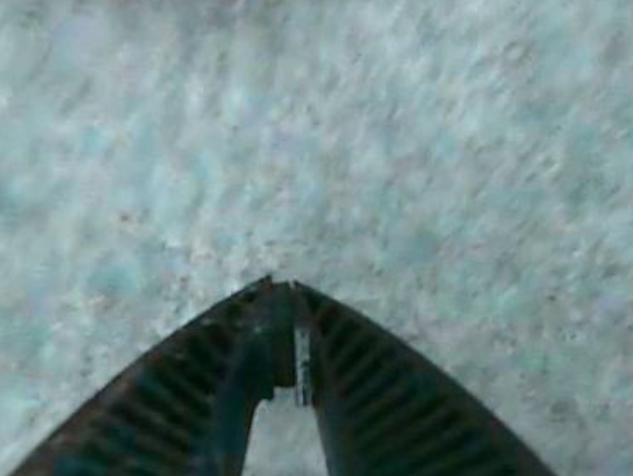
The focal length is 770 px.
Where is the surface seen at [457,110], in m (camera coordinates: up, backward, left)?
(0.022, -0.131, -0.024)

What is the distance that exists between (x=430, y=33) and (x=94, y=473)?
0.272 feet

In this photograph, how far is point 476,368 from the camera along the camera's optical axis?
0.474 feet

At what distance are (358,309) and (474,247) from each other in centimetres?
2.4

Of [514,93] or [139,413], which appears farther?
[514,93]

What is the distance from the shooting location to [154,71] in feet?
0.40

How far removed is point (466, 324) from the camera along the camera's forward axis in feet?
0.47

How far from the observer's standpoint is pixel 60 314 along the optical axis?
127mm

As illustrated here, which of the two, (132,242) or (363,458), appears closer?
(363,458)

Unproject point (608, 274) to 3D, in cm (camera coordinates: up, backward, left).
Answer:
(-0.7, -14.5, -5.5)

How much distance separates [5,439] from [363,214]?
0.07 metres

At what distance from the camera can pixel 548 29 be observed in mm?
130

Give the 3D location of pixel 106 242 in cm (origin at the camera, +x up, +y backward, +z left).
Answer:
(-0.1, -12.6, 3.3)

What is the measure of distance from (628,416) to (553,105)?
0.06 meters

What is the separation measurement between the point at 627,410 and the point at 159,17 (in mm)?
114

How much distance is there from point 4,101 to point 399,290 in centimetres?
7.1

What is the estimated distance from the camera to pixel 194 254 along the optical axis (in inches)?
5.07

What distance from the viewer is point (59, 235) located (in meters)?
0.12

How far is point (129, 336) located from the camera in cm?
13.0

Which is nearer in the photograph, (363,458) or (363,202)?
(363,458)

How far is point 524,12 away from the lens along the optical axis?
12.9cm
